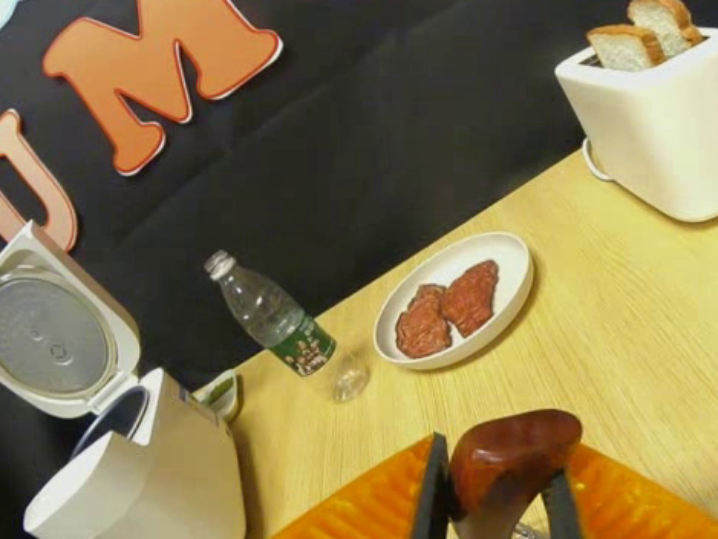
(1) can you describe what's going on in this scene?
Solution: a gripper with orange fingers is holding something dark reddish-brown and shiny over a light wood table. on the table there's a white toaster, a clear bottle with a green label, a white dish with two pieces of meat, and a white rice cooker with its lid open. the backdrop is black with big orange letters on it, and the whole view is tilted.
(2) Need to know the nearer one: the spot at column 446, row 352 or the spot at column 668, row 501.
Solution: Closer: the spot at column 668, row 501
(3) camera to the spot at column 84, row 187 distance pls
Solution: Roughly 78.7 centimeters from the viewpoint.
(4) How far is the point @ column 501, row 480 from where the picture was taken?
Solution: 10.9 centimeters from the camera.
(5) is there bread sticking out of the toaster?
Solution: yes, two slices
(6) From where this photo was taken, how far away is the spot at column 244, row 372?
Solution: 81.6 centimeters, roughly.
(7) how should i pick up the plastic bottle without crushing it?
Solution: grip it gently around the middle
